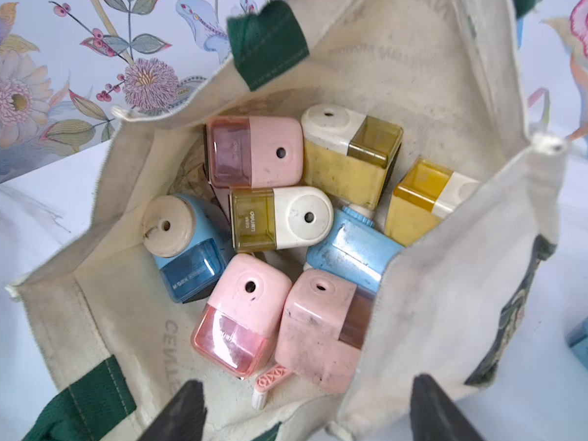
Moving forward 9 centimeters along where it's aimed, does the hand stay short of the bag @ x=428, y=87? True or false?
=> True
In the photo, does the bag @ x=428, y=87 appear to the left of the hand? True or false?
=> False
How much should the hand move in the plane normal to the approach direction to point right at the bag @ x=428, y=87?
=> Right by 8.8 centimeters / up by 6.0 centimeters
